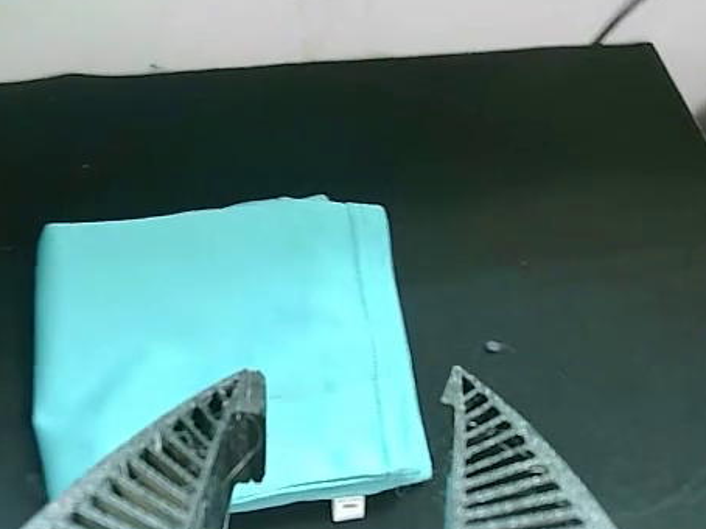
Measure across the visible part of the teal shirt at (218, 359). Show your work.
True span ≈ 17.7 cm
Endpoints: (34, 381), (406, 338)
Span in pixels = √((406 − 34)² + (381 − 338)²) = 374 px
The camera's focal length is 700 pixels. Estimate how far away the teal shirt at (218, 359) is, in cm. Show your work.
Distance = focal length × true span ÷ span in pixels = 700 × 17.7 ÷ 374 = 33.1 cm
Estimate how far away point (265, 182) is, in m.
0.402
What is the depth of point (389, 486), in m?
0.323
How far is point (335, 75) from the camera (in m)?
0.444
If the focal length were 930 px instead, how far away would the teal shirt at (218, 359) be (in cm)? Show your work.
Distance = focal length × true span ÷ span in pixels = 930 × 17.7 ÷ 374 = 44.0 cm
